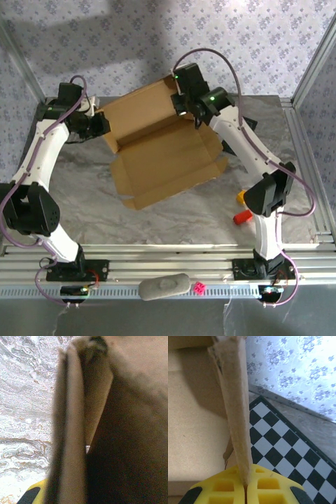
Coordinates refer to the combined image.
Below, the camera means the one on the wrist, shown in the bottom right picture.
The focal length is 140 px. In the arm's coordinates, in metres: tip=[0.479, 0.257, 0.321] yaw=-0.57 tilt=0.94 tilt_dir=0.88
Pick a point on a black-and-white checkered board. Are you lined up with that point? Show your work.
Black-and-white checkered board: at (289, 455)
Going straight down, the gripper lands at: (227, 487)
Gap right in the picture ≈ 0.165 m
Gap up in the picture ≈ 0.077 m
Picture right, in the arm's axes = (cos(yaw), sin(yaw)) = (cos(-0.57), sin(-0.57)) = (0.842, -0.540)
Picture up, in the arm's axes = (-sin(yaw), cos(yaw)) = (0.540, 0.842)
Move = gap right × picture right + gap up × picture up = 0.165 × (0.842, -0.540) + 0.077 × (0.540, 0.842) = (0.181, -0.024) m
Goal = tip + move = (0.479, 0.257) + (0.181, -0.024) = (0.660, 0.233) m
Length of the move = √(0.181² + (-0.024)²) = 0.183 m
Lined up (within 0.02 m)? 0.183 ≥ 0.02, so no
